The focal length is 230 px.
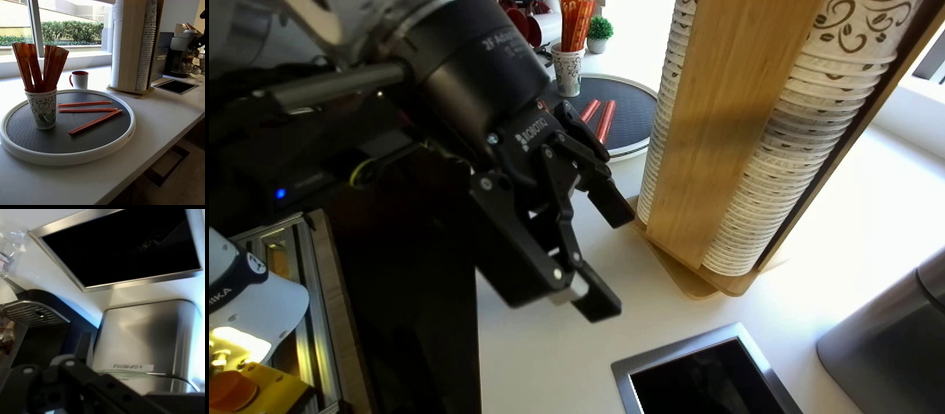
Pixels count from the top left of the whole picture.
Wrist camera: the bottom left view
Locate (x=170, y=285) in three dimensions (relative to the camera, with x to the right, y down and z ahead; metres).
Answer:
(0.131, -0.051, 0.448)

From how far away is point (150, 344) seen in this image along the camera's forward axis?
1.497ft

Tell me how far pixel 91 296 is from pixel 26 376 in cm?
45.9

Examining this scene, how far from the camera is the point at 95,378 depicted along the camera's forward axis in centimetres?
9.6

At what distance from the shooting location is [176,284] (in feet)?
1.456

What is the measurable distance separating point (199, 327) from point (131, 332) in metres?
0.142

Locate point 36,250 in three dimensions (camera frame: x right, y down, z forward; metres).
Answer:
(-0.128, -0.118, 0.456)

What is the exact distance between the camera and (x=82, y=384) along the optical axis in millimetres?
95

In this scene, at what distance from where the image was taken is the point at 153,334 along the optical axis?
46.6 centimetres

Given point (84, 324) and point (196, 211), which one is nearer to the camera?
point (196, 211)

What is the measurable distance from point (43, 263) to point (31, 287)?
4.75 inches

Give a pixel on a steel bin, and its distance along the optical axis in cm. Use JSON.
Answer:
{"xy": [134, 338], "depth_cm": 48.5}

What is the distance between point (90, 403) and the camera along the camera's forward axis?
94mm

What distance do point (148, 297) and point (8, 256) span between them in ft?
1.004

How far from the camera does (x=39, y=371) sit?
108 mm

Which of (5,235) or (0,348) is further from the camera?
(0,348)

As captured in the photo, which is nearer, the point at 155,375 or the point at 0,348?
the point at 155,375

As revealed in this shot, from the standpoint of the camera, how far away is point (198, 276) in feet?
1.332
